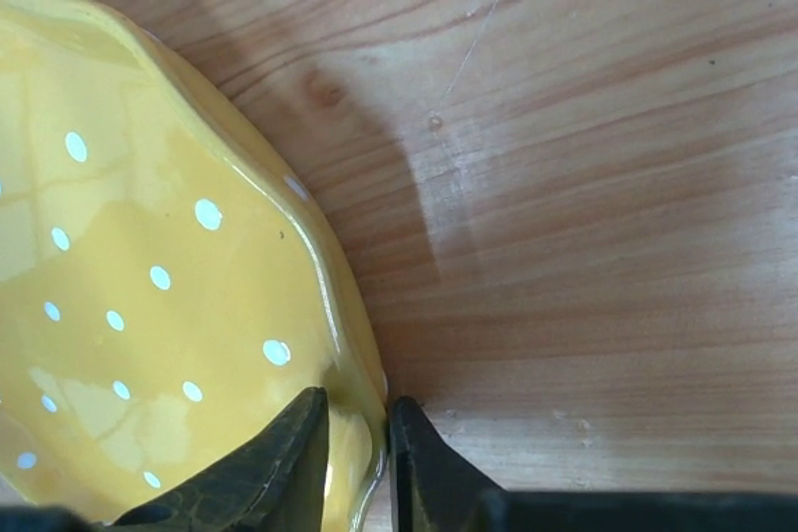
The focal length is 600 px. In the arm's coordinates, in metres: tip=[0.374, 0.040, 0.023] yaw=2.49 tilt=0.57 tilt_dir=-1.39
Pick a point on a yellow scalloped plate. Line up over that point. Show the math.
Yellow scalloped plate: at (88, 233)
Where the gripper would land: (355, 403)
Offset right in the image ~ -0.080 m
Offset up in the image ~ 0.033 m
Image right, in the arm's axes = (cos(yaw), sin(yaw)) = (cos(2.49), sin(2.49)) = (-0.795, 0.606)
Image up, in the arm's axes = (-sin(yaw), cos(yaw)) = (-0.606, -0.795)
Move = offset right * image right + offset up * image up = -0.080 * (-0.795, 0.606) + 0.033 * (-0.606, -0.795) = (0.044, -0.075) m
New position = tip + move = (0.374, 0.040) + (0.044, -0.075) = (0.418, -0.035) m
Length of the move = sqrt(0.044**2 + (-0.075)**2) = 0.087 m
Lined up to begin with (within 0.02 m)? 0.087 >= 0.02, so no
